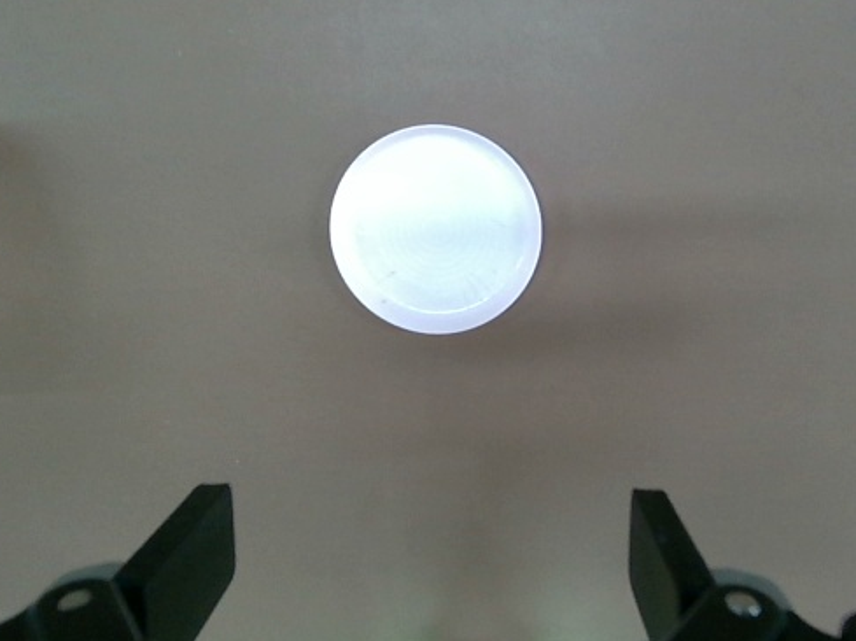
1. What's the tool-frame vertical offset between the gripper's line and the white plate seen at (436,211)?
Jog 5.1 centimeters up.
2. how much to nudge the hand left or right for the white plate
Looks like 2.5 centimeters to the left.
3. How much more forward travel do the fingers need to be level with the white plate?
Approximately 44.5 centimeters.
